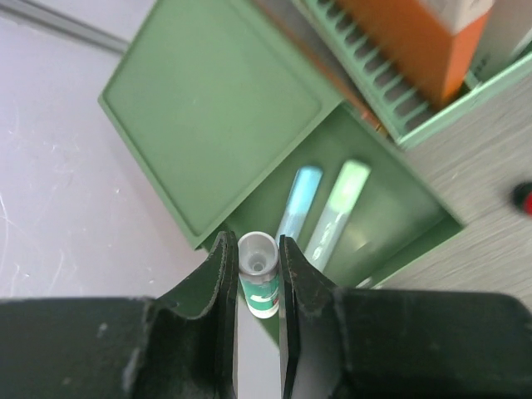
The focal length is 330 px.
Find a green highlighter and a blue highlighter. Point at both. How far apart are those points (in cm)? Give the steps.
Green highlighter: at (353, 174), depth ~ 28.1 cm
Blue highlighter: at (307, 179), depth ~ 29.7 cm
Offset across the image ~ 3.8 cm
Depth offset = 29.7 - 28.1 = 1.6 cm
Total distance = sqrt(offset across the image**2 + depth offset**2) = sqrt(3.8**2 + 1.6**2) = 4.1 cm
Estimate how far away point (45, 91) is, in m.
0.43
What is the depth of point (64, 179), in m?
0.39
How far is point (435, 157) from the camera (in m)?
0.39
